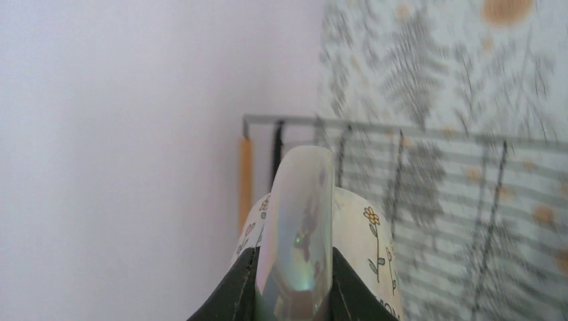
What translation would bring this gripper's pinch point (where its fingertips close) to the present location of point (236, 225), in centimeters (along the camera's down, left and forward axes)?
(6.8, 7.8, 35.6)

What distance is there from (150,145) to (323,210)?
0.304 metres

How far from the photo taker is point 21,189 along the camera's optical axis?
267 millimetres

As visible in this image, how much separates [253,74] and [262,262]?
0.376 metres

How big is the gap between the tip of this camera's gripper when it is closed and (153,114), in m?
0.293

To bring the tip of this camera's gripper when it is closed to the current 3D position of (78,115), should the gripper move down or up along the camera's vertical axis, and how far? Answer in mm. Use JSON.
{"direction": "up", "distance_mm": 79}

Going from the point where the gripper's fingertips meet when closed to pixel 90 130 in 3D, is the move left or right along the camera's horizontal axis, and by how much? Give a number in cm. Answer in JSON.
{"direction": "left", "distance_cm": 20.1}

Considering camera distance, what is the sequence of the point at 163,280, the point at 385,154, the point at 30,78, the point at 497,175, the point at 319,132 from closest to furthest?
the point at 30,78 → the point at 497,175 → the point at 163,280 → the point at 385,154 → the point at 319,132

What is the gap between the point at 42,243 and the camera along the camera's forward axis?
0.284m

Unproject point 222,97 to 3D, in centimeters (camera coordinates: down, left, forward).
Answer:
(-8.4, 8.4, 39.1)

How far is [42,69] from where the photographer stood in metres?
0.263

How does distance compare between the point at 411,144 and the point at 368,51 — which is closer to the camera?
the point at 411,144

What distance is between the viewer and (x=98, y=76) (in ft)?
0.948

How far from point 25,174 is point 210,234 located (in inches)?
8.82

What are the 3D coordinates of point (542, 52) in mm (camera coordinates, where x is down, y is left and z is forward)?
(-113, -271, 303)

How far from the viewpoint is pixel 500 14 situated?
1.063ft

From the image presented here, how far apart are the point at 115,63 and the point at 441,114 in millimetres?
392

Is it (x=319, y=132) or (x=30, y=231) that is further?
(x=319, y=132)

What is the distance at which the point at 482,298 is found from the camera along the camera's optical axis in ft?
1.204

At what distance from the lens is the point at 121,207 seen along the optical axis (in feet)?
1.071

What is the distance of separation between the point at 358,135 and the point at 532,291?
0.953 feet

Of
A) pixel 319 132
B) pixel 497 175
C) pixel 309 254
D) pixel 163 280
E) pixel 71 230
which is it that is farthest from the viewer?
pixel 319 132

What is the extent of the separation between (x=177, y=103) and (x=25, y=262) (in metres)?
0.219

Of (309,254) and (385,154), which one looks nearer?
(309,254)

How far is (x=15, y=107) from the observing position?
0.839 ft

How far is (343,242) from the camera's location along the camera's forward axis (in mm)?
121

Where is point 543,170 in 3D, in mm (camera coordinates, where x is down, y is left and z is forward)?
(11, -281, 312)
